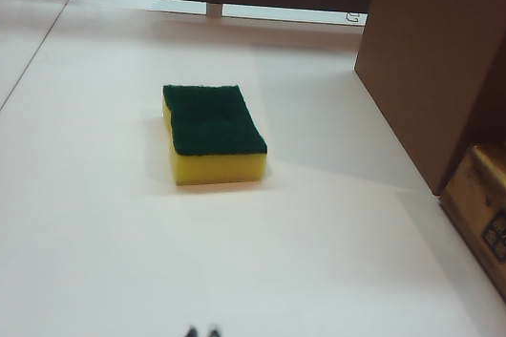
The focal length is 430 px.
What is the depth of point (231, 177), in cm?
33.0
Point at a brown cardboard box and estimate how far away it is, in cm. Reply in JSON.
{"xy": [452, 49], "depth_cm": 32.6}
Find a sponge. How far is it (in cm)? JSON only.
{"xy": [215, 134], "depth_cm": 33.3}
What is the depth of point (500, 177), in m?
0.281
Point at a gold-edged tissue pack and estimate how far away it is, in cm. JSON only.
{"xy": [503, 230], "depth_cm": 27.0}
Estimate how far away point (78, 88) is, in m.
0.421
